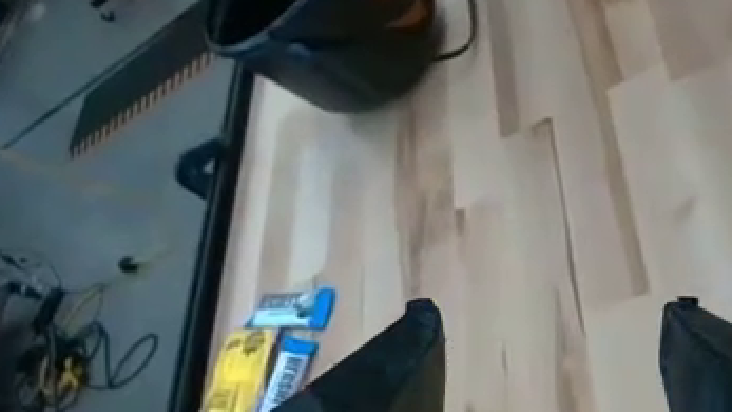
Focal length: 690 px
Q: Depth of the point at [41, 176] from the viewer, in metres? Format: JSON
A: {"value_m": 3.930}
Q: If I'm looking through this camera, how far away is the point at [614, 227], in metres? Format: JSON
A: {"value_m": 0.397}
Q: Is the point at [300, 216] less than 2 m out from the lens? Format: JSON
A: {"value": true}
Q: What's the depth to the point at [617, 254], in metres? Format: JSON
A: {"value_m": 0.388}
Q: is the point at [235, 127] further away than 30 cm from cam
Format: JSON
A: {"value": true}
